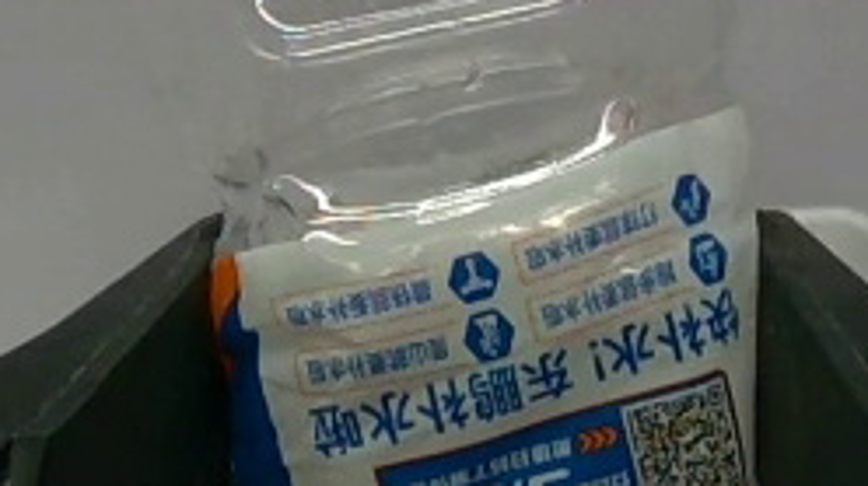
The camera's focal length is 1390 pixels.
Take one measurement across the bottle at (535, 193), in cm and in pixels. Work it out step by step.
Actual size ~ 4.7 cm
Edge pixels: (223, 255), (745, 152)
Size in the image = sqrt((745 - 223)**2 + (255 - 152)**2) = 532 px
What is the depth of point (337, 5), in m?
0.187
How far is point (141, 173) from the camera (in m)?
0.440
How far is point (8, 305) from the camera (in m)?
0.464
